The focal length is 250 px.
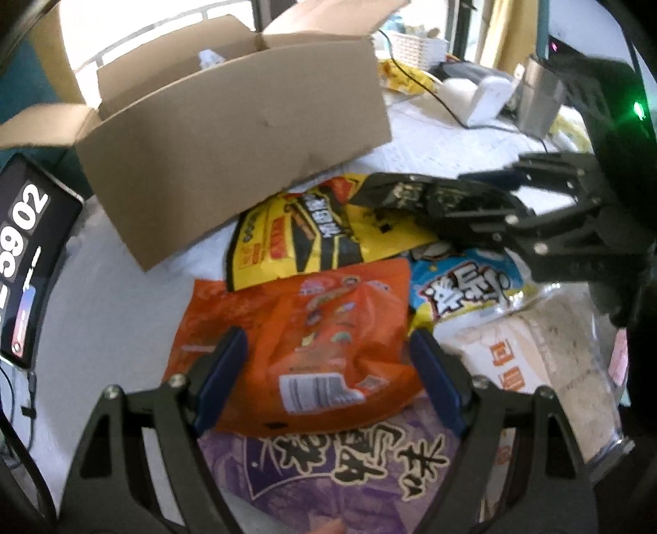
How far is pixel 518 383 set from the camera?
81 mm

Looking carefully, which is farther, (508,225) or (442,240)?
(442,240)

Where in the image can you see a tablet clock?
(28,254)

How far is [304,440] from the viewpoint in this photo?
94mm

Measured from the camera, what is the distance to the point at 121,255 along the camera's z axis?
7.67 inches

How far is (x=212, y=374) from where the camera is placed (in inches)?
3.05

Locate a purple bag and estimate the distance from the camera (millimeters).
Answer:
[348,463], 83 millimeters

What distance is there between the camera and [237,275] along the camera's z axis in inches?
6.62

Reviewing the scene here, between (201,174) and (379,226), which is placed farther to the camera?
(379,226)

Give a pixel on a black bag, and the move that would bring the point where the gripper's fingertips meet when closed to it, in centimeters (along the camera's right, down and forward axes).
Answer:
(426, 196), offset (6.6, -8.0, 2.0)

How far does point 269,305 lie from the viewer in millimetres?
147

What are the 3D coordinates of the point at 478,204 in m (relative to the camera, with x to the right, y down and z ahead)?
(0.097, -0.039, 0.136)

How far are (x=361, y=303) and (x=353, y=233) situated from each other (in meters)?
0.069

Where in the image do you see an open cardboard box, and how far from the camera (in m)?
(230, 136), 0.144 m

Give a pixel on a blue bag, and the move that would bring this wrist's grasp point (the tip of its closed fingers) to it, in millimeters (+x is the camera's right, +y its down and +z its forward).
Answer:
(468, 287), offset (84, -22, 1)

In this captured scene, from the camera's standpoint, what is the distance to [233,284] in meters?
0.168

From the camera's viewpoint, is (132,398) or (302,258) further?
(302,258)

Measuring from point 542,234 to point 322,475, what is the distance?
154mm

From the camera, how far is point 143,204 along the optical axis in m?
0.128

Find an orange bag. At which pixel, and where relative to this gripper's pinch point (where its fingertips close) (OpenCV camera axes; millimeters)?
[312,340], offset (-6, -3, -25)

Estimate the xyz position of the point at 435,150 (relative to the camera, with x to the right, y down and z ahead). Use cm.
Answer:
(13.5, -14.2, 26.6)

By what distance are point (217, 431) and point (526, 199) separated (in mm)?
358

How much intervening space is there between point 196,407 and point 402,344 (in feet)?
0.311
